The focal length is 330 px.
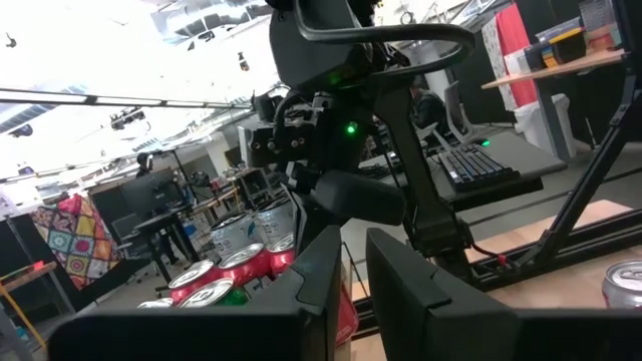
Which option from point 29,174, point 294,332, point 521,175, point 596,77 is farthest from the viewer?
point 29,174

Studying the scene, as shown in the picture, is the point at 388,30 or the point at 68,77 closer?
the point at 388,30

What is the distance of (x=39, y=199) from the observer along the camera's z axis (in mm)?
4204

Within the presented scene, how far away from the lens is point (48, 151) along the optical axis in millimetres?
4210

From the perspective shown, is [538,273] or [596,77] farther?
[596,77]

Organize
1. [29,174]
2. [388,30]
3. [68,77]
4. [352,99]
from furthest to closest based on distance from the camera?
[29,174], [68,77], [352,99], [388,30]

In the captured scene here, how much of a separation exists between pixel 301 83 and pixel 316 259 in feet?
0.525

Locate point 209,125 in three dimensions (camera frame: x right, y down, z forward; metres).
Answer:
(-1.739, -0.875, 4.913)

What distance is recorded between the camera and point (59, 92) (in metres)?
2.863

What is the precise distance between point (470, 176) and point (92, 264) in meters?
5.434

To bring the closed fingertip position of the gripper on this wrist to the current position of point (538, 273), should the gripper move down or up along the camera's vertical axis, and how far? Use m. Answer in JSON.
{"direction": "down", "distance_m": 0.133}

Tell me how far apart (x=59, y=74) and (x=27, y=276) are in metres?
1.962

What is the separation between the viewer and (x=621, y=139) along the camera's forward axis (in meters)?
0.490

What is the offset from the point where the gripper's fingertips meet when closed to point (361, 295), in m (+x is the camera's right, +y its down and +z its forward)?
(0.070, 0.219, 0.582)

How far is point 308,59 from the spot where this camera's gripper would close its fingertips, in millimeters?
143

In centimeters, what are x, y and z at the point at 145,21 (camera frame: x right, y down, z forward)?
(-178.3, -162.3, 322.1)

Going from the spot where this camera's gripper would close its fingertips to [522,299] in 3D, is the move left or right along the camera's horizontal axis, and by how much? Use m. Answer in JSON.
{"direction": "right", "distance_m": 0.302}

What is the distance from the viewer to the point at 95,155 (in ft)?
14.599

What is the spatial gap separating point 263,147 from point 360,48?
103 millimetres

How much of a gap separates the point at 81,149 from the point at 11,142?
0.700 meters

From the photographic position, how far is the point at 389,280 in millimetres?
79

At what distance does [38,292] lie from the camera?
3311 millimetres

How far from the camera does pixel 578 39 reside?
209.6 cm

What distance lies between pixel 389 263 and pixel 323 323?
0.093ft

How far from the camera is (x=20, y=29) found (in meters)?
2.667

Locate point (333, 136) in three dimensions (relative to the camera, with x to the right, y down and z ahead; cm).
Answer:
(0.8, -4.0, 27.7)

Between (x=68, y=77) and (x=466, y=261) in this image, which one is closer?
(x=466, y=261)
